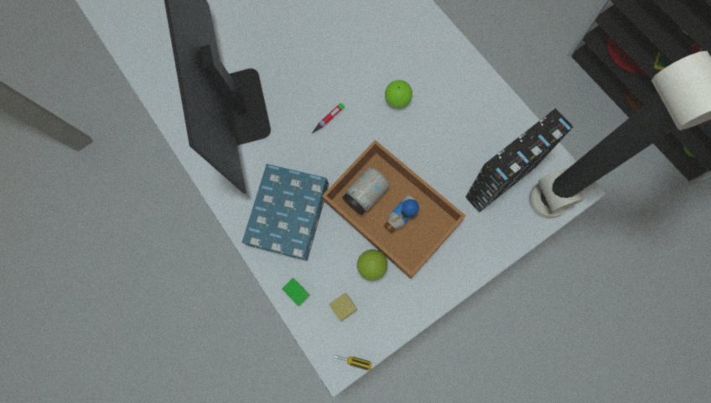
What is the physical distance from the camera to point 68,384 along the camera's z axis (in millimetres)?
1999

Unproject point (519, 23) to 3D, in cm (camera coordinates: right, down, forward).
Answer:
(73.5, -79.5, 223.7)

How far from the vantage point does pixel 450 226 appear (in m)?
1.287

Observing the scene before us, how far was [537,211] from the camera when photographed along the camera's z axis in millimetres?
1258

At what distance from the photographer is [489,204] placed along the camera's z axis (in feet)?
4.201

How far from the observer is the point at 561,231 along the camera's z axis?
78.92 inches

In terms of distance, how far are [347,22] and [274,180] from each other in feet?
1.735

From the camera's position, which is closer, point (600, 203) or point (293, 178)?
point (293, 178)

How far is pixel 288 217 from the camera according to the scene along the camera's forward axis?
4.142 ft

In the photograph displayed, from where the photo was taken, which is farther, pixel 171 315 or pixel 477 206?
pixel 171 315

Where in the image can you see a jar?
(365,191)

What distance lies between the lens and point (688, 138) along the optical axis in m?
1.915

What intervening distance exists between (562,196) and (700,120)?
0.454 meters

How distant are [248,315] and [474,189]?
46.85 inches

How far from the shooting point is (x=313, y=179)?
1.282 m

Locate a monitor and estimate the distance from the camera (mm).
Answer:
(214, 91), 1186 mm

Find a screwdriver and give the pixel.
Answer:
[356, 362]

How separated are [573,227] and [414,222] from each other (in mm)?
1014

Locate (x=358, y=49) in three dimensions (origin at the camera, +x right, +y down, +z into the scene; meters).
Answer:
(0.008, -0.437, 1.431)

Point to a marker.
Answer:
(329, 117)

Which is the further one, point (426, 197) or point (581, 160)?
point (426, 197)
